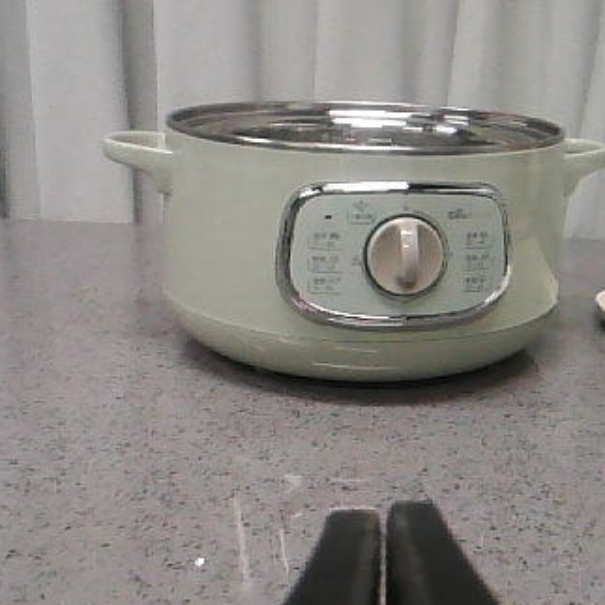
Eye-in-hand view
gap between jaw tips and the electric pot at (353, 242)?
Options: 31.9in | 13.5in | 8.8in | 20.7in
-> 13.5in
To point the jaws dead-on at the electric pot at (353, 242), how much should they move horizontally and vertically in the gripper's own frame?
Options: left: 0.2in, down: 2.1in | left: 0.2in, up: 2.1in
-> left: 0.2in, down: 2.1in
